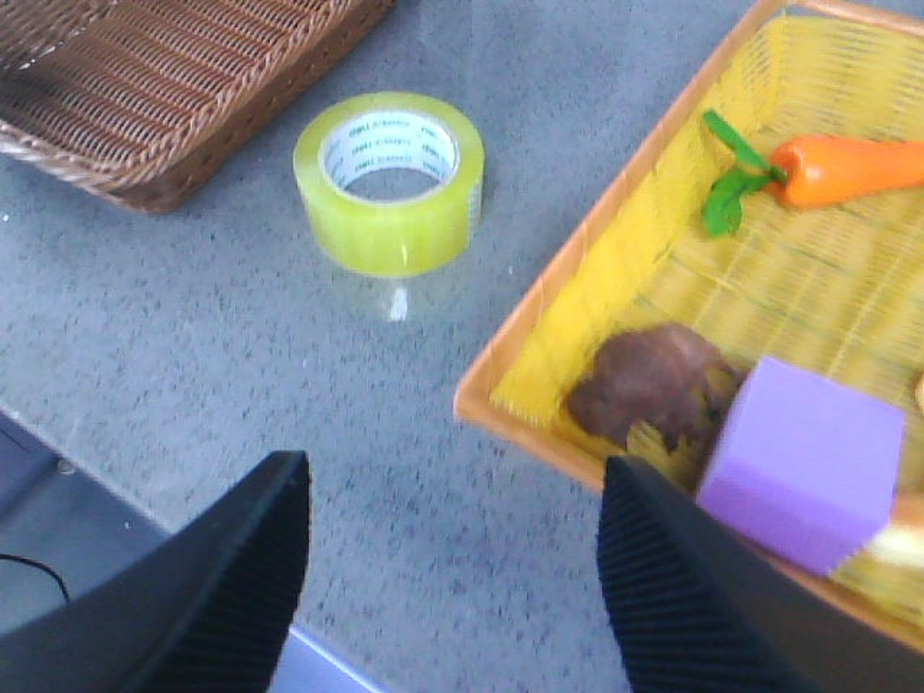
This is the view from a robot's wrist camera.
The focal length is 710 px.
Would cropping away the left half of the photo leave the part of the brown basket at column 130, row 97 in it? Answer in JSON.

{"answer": "no"}

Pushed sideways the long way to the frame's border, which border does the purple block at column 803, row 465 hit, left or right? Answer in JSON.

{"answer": "left"}

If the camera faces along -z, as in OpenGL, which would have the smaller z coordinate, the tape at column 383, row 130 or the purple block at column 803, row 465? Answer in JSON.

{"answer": "the tape"}

